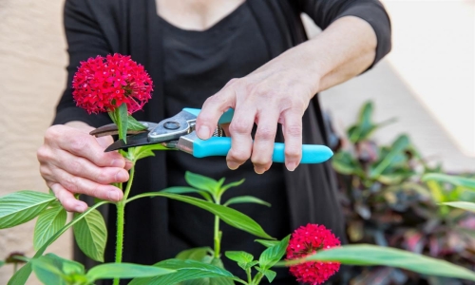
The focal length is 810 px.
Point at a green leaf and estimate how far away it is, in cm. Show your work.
Position in the image: (217, 211)
Edge pixels: (135, 196), (272, 237)
Apparent span = sqrt((272 - 135)^2 + (237 - 196)^2) = 143 px
Physical span: about 11.7 cm
Depth = focal length * physical span / apparent span = 810 * 11.7 / 143 = 66.3 cm
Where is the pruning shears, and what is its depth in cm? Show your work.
Position in the image: (195, 144)
Edge pixels: (94, 129), (332, 152)
Apparent span = sqrt((332 - 94)^2 + (152 - 129)^2) = 239 px
Physical span: about 20.8 cm
Depth = focal length * physical span / apparent span = 810 * 20.8 / 239 = 70.5 cm
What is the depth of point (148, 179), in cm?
101.1
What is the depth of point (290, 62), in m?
0.752
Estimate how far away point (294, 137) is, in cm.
67.9
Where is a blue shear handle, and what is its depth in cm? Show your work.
Position in the image: (277, 154)
Edge pixels: (193, 146), (332, 154)
Apparent span = sqrt((332 - 193)^2 + (154 - 146)^2) = 139 px
Physical span: about 12.0 cm
Depth = focal length * physical span / apparent span = 810 * 12.0 / 139 = 69.9 cm
